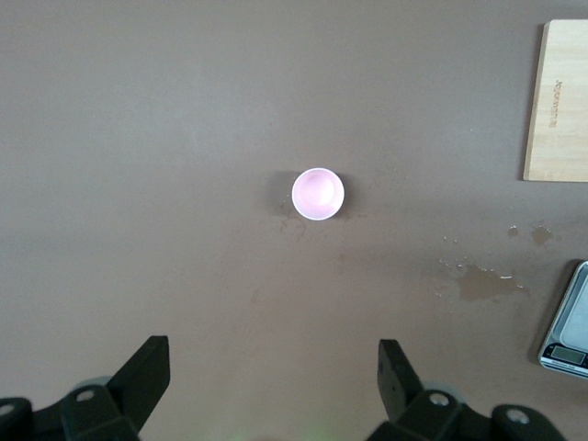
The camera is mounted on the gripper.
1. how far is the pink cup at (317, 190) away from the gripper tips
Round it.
17 inches
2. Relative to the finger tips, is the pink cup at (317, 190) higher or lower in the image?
higher
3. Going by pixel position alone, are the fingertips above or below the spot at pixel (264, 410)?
above
